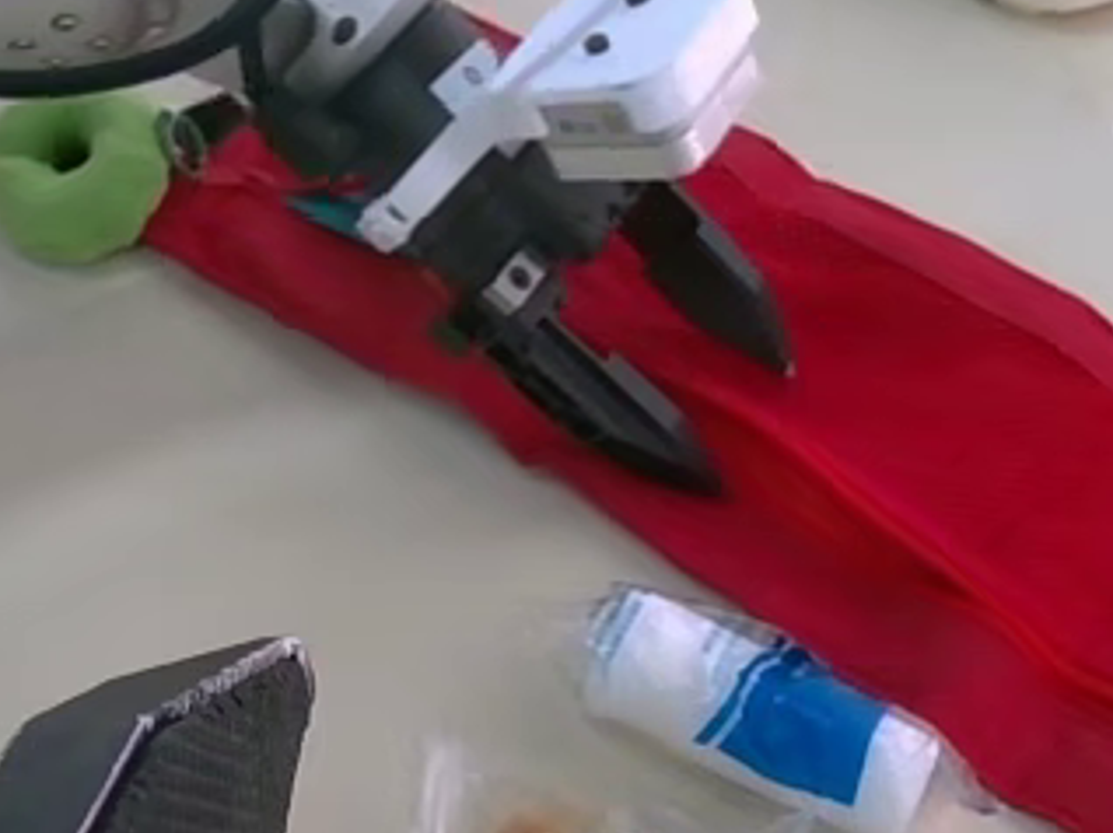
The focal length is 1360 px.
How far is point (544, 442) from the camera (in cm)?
38.0
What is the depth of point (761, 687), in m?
0.31
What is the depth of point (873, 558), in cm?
36.9
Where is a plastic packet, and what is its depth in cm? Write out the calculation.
Position in the image: (705, 680)
Opposite edges: (585, 628), (956, 801)
Apparent size = √((956 − 585)² + (801 − 628)²) = 409 px
Physical size ≈ 9.9 cm
Distance from the camera = focal length × physical size ÷ apparent size = 1360 × 9.9 ÷ 409 = 32.9 cm
